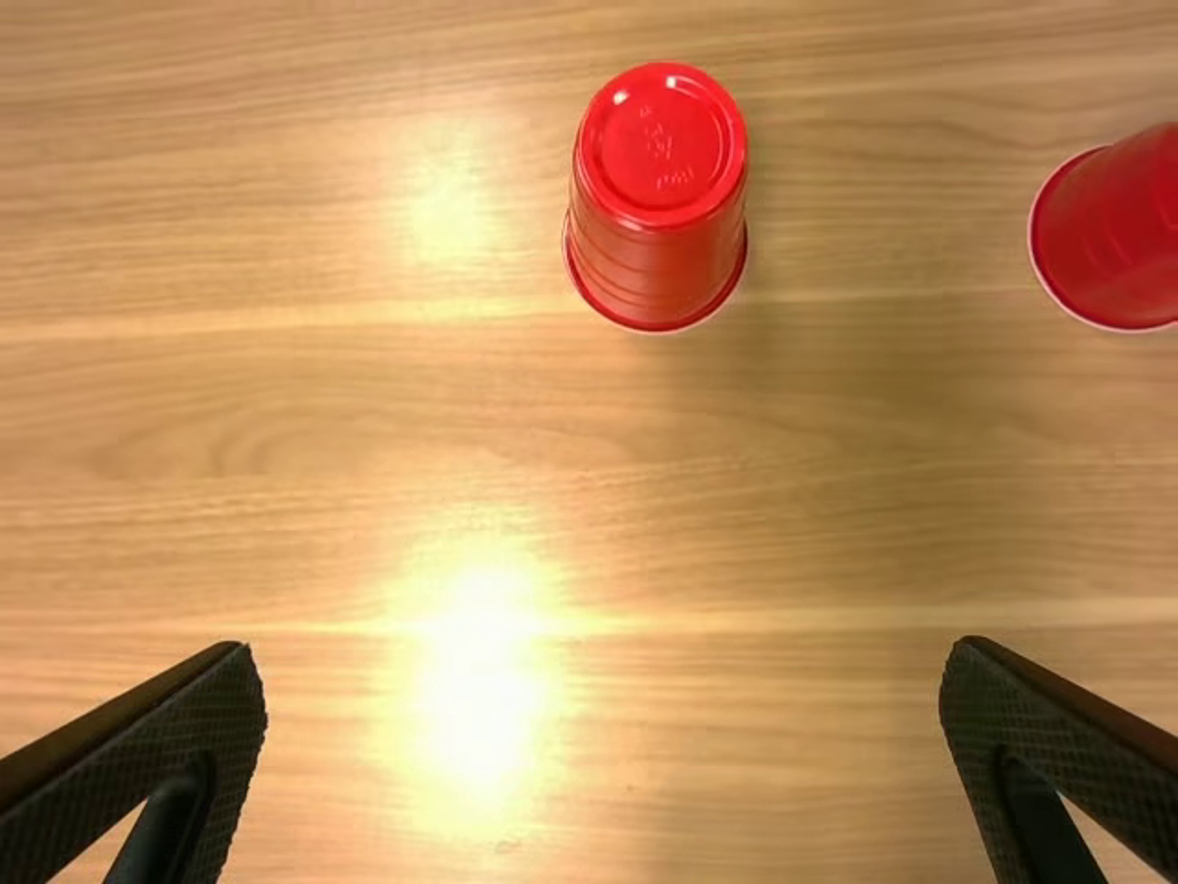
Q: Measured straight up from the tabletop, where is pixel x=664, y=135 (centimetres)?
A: around 11.1 centimeters
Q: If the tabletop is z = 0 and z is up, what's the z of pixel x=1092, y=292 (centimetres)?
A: around 1.7 centimeters
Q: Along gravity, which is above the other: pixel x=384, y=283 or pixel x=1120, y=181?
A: pixel x=1120, y=181
